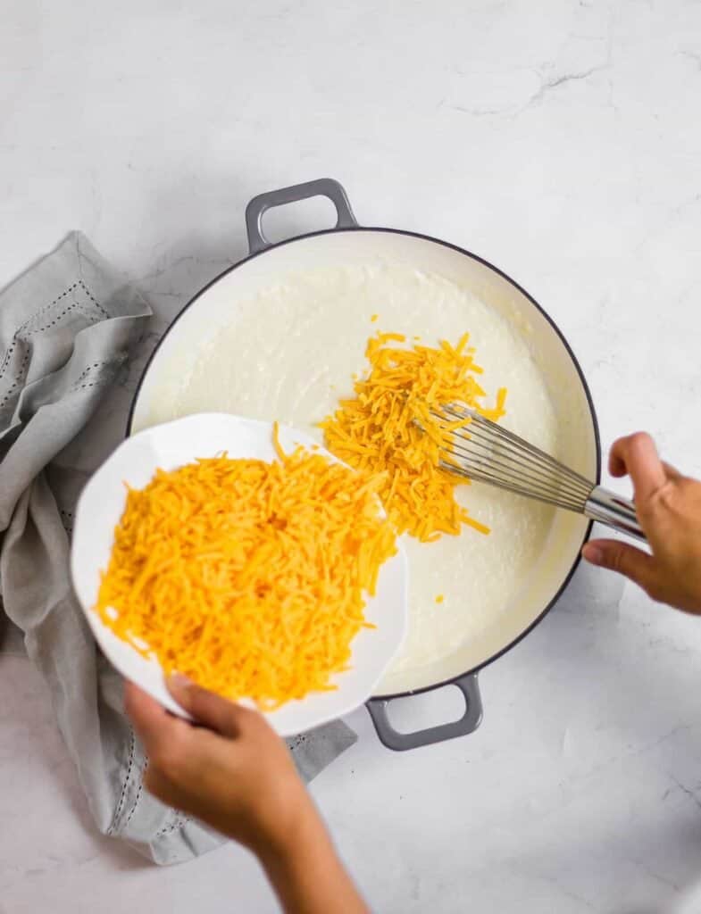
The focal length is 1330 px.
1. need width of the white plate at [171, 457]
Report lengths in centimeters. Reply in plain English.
The true width of the white plate at [171, 457] is 20.4 centimeters.
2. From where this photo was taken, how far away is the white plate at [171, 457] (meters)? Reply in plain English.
In camera coordinates, the white plate at [171, 457] has a depth of 0.787 meters.
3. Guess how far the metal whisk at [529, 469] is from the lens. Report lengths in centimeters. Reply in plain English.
The depth of the metal whisk at [529, 469] is 88.2 centimeters.
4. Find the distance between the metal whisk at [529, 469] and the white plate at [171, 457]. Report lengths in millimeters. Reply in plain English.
In the real scene, the metal whisk at [529, 469] and the white plate at [171, 457] are separated by 243 millimeters, point to point.
